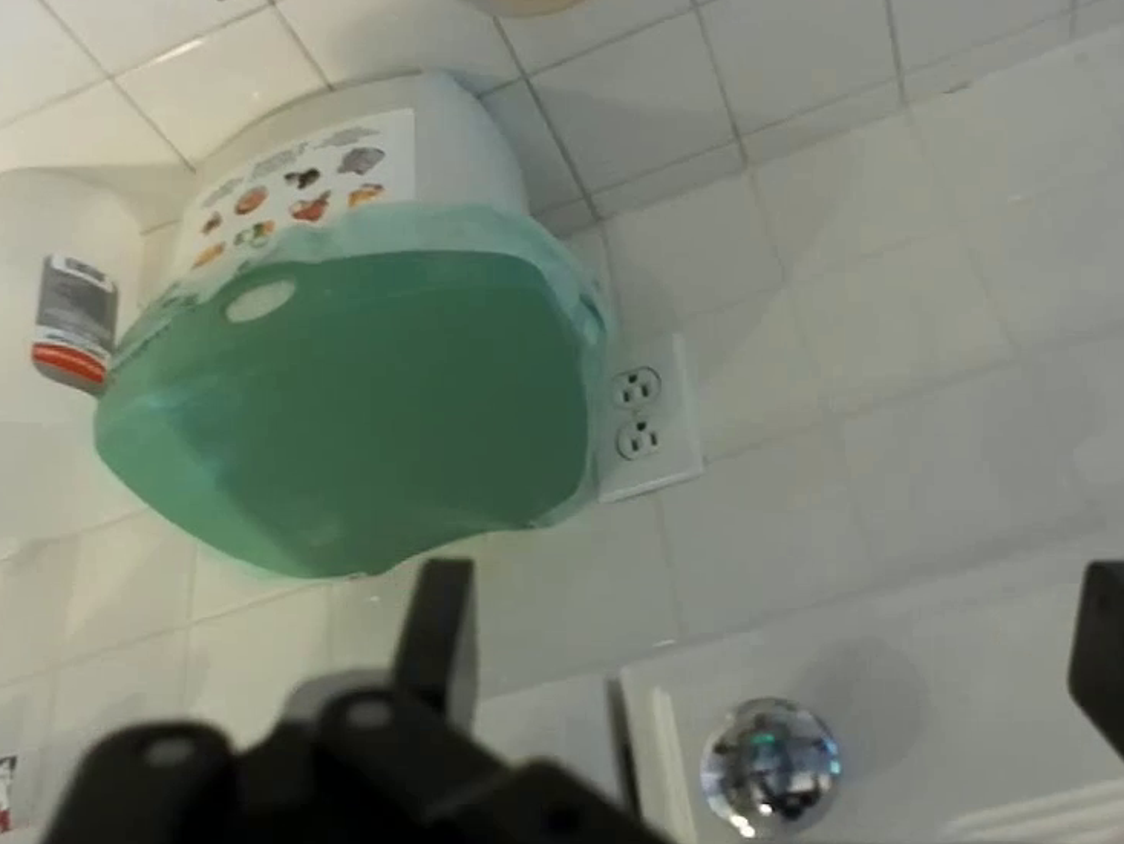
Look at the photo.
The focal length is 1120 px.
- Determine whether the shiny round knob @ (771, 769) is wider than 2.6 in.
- No.
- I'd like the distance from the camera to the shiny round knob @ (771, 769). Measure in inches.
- 9.8 in.
